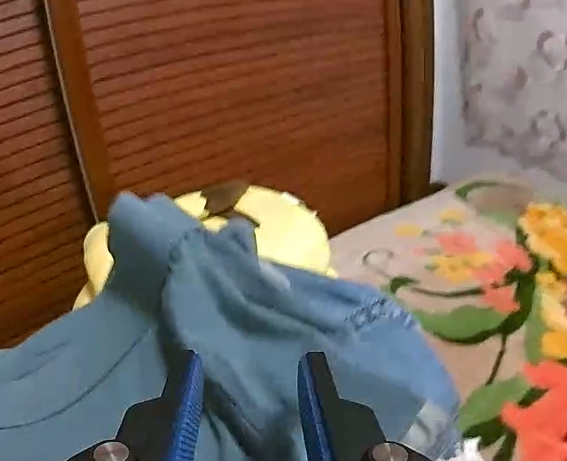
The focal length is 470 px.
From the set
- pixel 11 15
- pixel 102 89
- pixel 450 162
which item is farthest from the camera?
pixel 450 162

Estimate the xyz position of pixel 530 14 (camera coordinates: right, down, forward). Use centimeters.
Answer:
(93.0, -80.5, 150.4)

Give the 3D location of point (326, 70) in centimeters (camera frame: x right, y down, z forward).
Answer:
(9.0, -32.0, 93.6)

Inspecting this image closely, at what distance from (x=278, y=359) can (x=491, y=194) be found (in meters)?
1.038

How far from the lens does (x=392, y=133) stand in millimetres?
1138

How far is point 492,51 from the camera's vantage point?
1704 mm

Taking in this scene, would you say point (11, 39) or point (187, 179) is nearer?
point (11, 39)

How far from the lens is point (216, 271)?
0.593 ft

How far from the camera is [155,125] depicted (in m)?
0.752

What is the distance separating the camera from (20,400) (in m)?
0.162

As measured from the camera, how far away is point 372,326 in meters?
0.173

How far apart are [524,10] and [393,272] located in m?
1.348

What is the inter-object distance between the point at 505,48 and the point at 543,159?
1.464 feet

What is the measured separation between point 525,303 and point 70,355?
0.766 m

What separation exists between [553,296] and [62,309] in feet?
2.825

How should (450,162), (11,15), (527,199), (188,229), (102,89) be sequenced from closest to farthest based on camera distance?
(188,229) → (11,15) → (102,89) → (527,199) → (450,162)

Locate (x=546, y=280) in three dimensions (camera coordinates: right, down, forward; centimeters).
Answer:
(48.5, 8.5, 79.8)

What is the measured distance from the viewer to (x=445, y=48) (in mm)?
1861

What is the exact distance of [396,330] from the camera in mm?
173

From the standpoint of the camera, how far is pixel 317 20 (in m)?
0.876

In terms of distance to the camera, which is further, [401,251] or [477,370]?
[401,251]

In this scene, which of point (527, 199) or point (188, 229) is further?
point (527, 199)

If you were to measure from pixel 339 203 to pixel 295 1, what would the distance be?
0.464 meters
